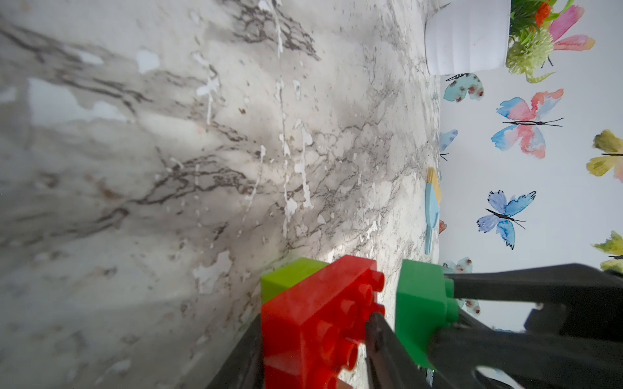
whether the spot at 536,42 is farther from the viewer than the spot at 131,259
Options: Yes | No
Yes
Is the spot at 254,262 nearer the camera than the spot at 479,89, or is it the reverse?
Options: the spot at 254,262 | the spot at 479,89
the spot at 254,262
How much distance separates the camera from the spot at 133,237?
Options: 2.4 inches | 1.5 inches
2.4 inches
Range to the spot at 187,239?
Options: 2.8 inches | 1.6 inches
2.8 inches
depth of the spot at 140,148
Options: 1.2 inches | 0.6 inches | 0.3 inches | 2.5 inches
2.5 inches
